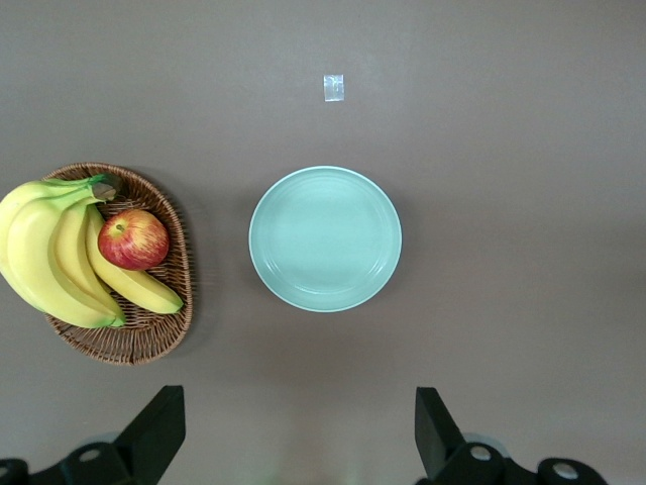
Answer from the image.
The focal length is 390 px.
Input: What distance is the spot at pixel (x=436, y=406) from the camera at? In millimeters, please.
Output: The range from the camera to the spot at pixel (x=436, y=406) is 131 millimeters.
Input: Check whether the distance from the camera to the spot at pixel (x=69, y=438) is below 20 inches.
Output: no
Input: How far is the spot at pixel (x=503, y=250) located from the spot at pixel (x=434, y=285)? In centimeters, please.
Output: Measured in 3D, the distance from the spot at pixel (x=503, y=250) to the spot at pixel (x=434, y=285) is 10.5 centimeters.
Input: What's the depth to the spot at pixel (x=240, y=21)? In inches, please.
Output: Along the camera's viewing axis, the spot at pixel (x=240, y=21) is 17.9 inches out.
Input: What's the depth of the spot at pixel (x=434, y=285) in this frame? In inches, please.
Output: The estimated depth of the spot at pixel (x=434, y=285) from the camera is 21.8 inches.
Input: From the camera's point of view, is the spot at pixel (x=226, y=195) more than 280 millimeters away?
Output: yes
